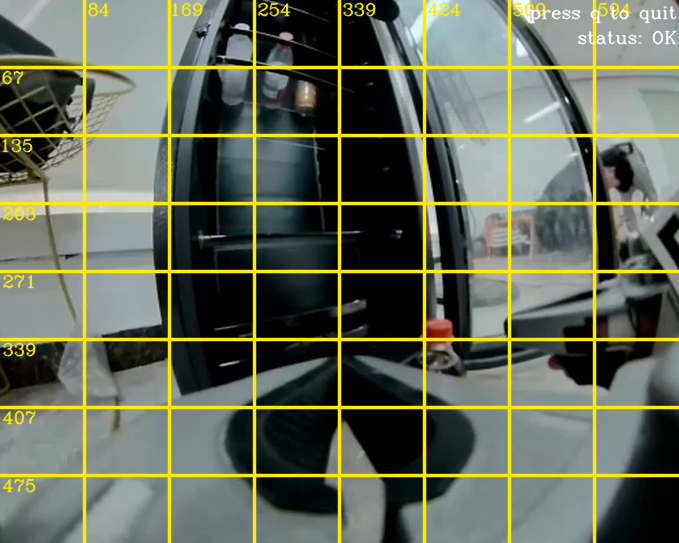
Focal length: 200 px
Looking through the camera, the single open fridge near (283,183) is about 504 mm away.
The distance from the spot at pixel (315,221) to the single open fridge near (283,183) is 134 mm.
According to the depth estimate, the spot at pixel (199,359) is 162 mm from the camera.
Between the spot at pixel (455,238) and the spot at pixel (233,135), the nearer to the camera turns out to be the spot at pixel (455,238).
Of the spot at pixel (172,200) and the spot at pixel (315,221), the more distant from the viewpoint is the spot at pixel (315,221).
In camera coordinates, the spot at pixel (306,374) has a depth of 92 mm.
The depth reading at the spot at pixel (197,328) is 162 mm.
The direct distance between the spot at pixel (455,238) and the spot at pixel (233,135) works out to 551 mm.
